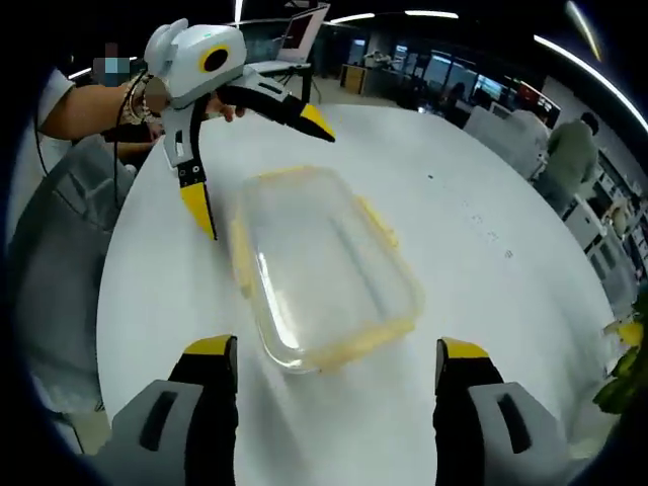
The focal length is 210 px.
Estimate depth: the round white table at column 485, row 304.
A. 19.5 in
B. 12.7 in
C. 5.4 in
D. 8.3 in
D
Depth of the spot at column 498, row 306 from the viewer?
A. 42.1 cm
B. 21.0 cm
B
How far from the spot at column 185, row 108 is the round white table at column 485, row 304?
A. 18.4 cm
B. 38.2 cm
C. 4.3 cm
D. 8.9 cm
B
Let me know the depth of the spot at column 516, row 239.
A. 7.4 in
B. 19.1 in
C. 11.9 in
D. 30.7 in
C
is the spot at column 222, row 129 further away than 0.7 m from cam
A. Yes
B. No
B
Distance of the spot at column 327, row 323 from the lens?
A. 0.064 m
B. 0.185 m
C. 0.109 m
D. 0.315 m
B
